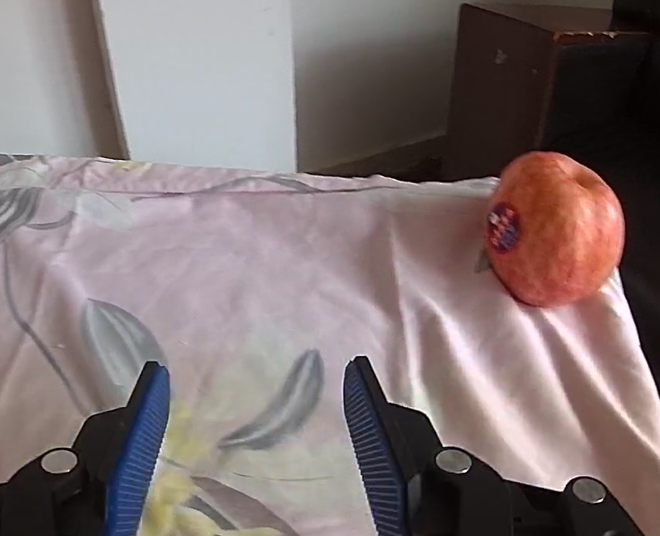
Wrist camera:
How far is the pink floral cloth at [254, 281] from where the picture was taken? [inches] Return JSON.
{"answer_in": 10.2}
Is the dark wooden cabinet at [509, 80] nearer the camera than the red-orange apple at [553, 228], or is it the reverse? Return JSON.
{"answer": "red-orange apple"}
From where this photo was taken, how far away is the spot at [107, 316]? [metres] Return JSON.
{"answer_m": 0.233}
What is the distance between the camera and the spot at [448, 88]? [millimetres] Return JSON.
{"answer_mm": 1260}
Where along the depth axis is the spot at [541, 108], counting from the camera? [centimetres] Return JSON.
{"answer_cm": 61.9}
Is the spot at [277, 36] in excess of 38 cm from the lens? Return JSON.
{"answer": true}
